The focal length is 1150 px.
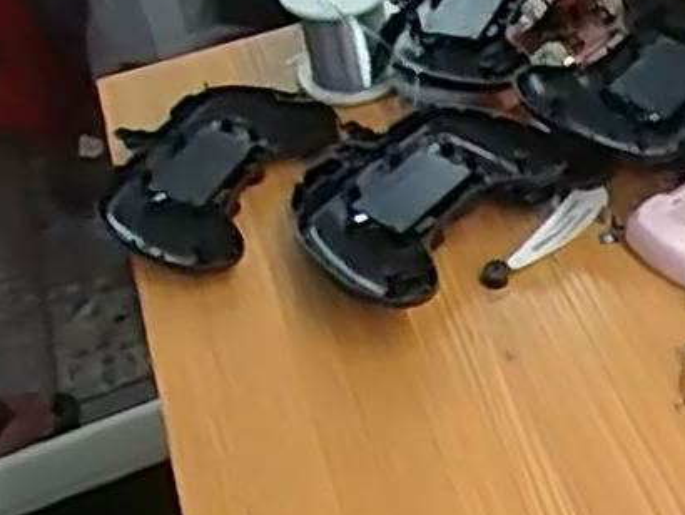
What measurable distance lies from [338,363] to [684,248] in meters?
0.170

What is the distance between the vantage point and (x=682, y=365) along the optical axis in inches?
19.20

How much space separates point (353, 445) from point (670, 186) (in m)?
0.194

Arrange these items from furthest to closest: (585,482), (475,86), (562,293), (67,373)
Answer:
(67,373) → (475,86) → (562,293) → (585,482)

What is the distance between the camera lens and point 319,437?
527mm

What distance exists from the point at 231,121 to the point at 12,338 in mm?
1051

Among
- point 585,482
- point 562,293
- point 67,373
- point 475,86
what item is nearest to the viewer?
point 585,482

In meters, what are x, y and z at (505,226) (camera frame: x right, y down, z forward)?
(0.079, -0.015, 0.556)

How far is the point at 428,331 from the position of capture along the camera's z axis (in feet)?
1.773

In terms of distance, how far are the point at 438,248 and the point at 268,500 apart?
5.39 inches

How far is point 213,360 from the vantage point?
1.837ft

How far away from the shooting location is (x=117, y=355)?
152.1 cm

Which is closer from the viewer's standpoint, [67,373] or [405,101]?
[405,101]

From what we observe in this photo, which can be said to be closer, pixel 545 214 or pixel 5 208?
pixel 545 214

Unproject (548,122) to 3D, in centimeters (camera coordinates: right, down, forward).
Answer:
(9.9, -6.5, 54.3)

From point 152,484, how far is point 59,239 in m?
0.737

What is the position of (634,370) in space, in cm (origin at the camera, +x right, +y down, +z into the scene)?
(12.8, 5.0, 49.5)

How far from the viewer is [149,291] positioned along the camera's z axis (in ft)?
1.894

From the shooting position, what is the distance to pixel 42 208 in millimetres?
1627

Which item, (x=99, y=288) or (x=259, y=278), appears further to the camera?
(x=99, y=288)

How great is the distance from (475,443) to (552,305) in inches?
3.02

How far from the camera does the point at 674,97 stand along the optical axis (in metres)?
0.551

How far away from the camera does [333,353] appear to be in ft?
1.810
